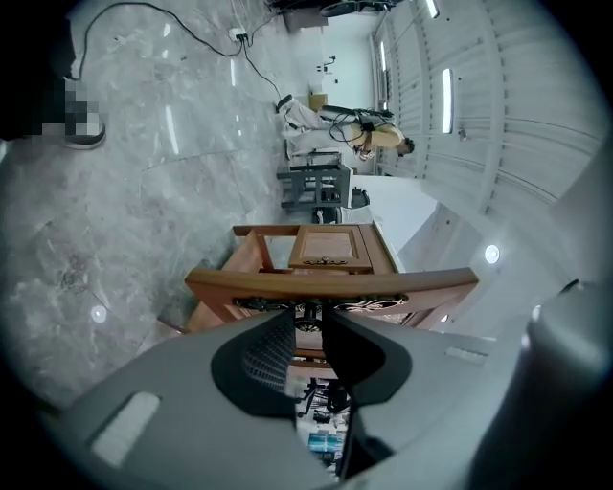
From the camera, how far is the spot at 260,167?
1.035 m.
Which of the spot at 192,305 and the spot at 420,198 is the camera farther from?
The spot at 420,198.
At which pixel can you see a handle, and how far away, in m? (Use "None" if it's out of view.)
306,308, 0.110 m
